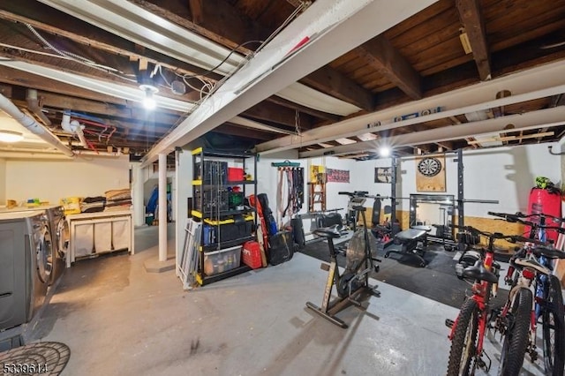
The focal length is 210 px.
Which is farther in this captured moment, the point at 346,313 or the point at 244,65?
the point at 346,313

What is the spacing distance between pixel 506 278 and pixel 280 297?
239 cm

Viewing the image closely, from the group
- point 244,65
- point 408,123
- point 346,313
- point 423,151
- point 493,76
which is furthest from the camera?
point 423,151

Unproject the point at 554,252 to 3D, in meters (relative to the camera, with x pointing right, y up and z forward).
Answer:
(1.97, -0.47, 1.53)

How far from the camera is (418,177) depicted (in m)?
5.86

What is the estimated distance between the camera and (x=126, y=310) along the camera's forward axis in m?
2.48

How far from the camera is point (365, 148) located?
3617 mm

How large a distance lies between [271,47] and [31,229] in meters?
2.84

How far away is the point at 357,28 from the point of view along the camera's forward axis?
80 centimetres

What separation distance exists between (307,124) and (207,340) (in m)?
2.70

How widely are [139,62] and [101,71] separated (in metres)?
0.27

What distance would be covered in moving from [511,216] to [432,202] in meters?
3.55

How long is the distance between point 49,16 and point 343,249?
4699mm

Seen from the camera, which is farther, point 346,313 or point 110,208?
point 110,208

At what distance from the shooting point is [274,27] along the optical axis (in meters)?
1.23

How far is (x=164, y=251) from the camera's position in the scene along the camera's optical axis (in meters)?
3.96

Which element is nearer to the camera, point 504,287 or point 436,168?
point 504,287

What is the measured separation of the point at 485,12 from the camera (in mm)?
1065

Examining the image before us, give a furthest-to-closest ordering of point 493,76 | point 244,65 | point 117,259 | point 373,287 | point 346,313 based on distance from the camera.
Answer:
1. point 117,259
2. point 373,287
3. point 346,313
4. point 493,76
5. point 244,65

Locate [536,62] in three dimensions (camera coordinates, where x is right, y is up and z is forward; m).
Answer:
(1.56, 0.77, 1.29)

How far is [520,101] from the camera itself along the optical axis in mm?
1479

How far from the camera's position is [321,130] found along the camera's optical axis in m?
2.80

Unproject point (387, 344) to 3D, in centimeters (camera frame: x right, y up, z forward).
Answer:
(97, -144, 194)
